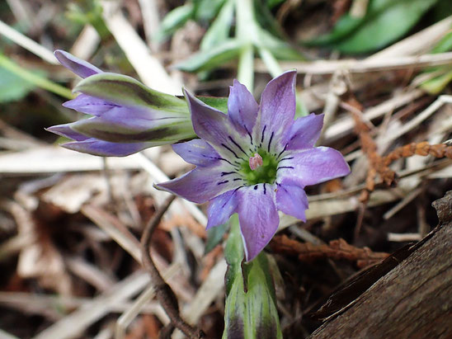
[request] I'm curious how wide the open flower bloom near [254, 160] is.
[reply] That'd be about 2.2 centimetres.
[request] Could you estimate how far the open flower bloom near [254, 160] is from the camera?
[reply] The open flower bloom near [254, 160] sits about 9.1 centimetres away.
